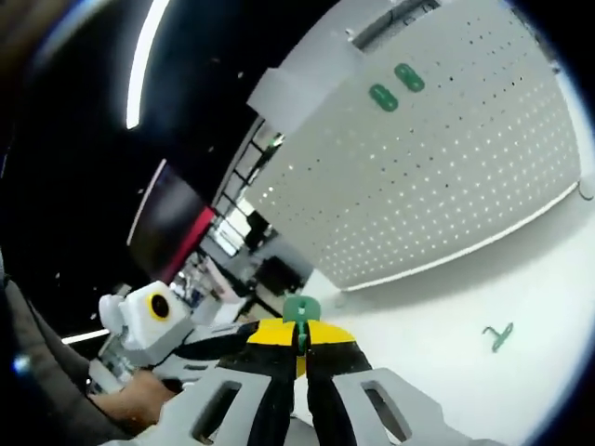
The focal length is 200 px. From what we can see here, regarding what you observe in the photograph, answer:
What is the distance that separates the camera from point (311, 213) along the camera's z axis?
40.4 centimetres

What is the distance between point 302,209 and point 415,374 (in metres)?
0.38

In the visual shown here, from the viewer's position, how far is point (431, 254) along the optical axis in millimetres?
327

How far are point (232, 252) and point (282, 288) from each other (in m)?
3.21

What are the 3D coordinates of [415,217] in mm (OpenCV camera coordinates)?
(198, -21, 302)

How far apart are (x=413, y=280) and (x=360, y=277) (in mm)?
137

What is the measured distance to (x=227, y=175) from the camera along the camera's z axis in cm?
445.3

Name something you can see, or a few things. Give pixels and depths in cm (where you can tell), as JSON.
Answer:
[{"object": "pegboard", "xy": [447, 167], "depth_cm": 22.4}, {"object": "green hook", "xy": [301, 311], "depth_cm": 12.3}, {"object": "table", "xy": [447, 372]}]

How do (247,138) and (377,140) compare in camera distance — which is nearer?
(377,140)

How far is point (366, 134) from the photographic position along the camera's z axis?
0.26 meters

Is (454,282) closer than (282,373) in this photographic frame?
No

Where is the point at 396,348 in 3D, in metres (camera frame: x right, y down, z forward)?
(0.166, 0.207, 0.268)

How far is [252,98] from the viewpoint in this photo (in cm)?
249.0

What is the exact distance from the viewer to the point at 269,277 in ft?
8.98

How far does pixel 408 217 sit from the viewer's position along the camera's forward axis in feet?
1.01

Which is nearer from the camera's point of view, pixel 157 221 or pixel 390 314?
pixel 390 314

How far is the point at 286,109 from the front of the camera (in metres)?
2.44

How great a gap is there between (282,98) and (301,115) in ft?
1.32
